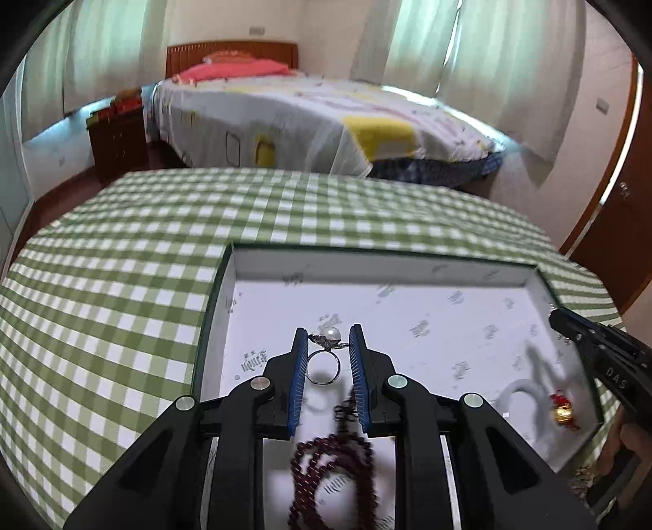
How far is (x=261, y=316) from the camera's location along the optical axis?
0.565 ft

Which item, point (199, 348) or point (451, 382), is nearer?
point (199, 348)

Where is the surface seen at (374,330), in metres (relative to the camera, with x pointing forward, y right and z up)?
(0.179, 0.033, -0.042)

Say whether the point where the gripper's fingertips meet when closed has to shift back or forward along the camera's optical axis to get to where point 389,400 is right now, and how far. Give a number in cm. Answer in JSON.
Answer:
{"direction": "back", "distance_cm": 5.9}

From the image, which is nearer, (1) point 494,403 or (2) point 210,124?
(1) point 494,403

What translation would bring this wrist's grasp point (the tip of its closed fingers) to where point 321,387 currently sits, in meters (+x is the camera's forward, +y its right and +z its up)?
(0.013, -0.005, -0.036)

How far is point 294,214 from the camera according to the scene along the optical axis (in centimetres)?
26.7

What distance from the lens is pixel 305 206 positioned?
28.0 cm

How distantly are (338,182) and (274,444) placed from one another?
0.334 m

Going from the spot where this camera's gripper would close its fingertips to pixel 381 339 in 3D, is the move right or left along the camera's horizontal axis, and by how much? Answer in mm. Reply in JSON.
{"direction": "right", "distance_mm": 38}

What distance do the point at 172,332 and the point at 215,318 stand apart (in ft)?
0.158

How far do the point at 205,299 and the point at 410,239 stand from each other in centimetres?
21.0

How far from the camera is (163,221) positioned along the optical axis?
0.228 metres

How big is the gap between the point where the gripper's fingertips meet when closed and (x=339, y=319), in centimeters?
5.1

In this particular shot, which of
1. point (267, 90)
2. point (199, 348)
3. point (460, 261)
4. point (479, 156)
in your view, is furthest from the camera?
point (479, 156)

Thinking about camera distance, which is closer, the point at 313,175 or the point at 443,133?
the point at 313,175

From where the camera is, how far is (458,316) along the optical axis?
0.651ft

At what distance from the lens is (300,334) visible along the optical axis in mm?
109

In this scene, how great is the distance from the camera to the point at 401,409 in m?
0.065

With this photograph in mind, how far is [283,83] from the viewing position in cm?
89.0

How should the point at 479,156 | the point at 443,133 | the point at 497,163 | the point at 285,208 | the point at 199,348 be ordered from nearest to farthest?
the point at 199,348 < the point at 285,208 < the point at 443,133 < the point at 479,156 < the point at 497,163

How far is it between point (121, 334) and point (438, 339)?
0.814ft

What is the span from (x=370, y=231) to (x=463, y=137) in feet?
3.286

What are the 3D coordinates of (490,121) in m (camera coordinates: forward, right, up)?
(1.074, 0.974, 0.920)

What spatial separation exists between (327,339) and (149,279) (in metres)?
0.164

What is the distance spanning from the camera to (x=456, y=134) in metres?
0.847

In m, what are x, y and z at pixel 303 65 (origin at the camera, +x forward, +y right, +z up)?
(1.900, -0.263, 2.128)
